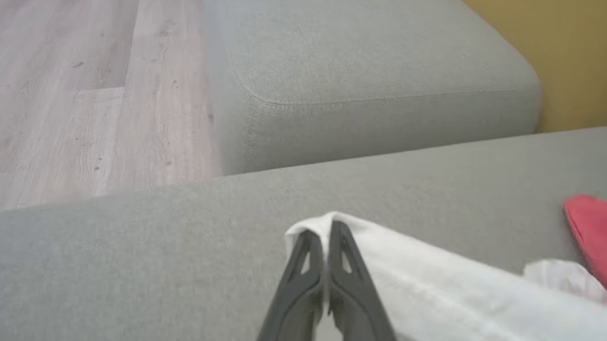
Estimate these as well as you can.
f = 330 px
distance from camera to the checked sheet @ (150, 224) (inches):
No checked sheet in this image.
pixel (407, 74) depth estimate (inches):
19.6
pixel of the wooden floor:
(31, 82)
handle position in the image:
Not in the image.
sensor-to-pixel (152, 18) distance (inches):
52.2
